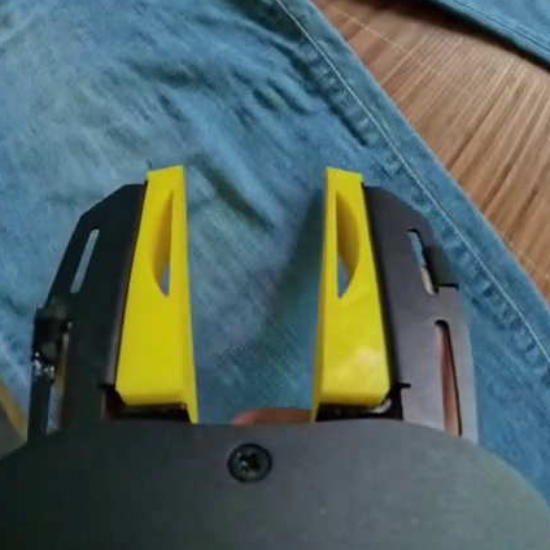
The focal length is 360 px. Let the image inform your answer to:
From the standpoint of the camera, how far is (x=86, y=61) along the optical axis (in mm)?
197

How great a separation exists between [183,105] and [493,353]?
22.4 cm

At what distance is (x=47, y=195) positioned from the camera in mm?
188

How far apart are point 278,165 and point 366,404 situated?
0.483 feet

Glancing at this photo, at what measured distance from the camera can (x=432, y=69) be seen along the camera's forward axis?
0.200 meters

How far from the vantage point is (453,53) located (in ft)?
0.657

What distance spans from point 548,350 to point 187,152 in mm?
235

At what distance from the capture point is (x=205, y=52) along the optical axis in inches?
7.74

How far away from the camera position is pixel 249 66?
195 millimetres

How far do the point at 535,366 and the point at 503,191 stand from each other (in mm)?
102

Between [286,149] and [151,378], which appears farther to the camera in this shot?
[286,149]

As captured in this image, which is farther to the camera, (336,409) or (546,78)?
(546,78)

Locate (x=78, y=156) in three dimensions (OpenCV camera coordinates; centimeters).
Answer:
(-11.8, -6.6, 19.0)

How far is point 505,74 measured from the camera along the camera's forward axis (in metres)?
0.198

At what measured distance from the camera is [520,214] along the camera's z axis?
18.9cm

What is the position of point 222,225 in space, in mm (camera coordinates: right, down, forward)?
(-27, -25, 186)

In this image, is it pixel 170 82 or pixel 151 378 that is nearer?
pixel 151 378

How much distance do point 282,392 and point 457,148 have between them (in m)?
0.166

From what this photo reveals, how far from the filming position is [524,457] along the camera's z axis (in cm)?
17.5

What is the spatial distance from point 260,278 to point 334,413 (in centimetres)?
11.7

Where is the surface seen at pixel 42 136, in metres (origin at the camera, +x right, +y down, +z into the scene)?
(-0.150, -0.081, 0.191)
